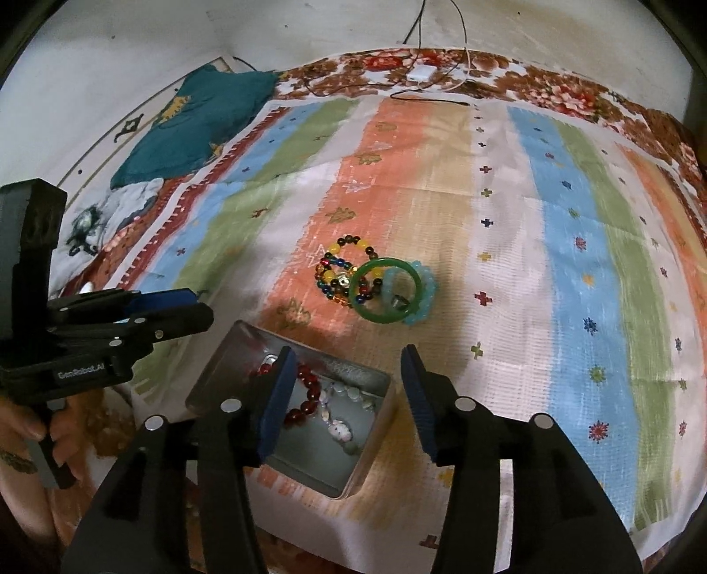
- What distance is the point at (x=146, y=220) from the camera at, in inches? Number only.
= 19.1
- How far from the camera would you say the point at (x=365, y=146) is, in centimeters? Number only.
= 45.2
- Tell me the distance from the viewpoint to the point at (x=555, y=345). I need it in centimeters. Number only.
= 20.7
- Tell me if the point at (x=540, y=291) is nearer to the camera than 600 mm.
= yes
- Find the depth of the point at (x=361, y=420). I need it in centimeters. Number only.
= 21.4
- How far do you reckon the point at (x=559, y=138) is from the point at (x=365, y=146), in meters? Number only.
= 0.436
